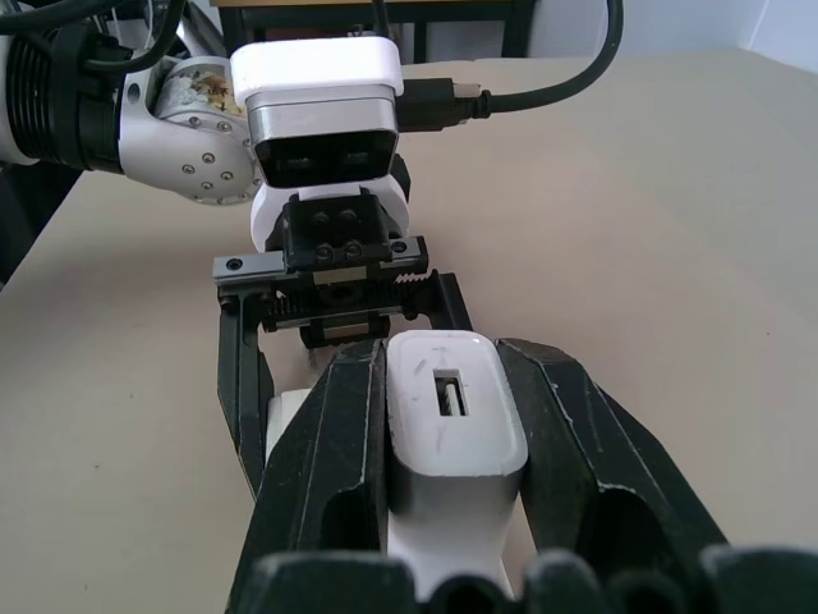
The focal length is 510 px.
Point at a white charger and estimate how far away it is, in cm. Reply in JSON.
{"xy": [450, 429], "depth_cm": 8.0}
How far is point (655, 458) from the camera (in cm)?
6.3
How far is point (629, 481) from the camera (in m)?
0.060
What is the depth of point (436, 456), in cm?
7.6
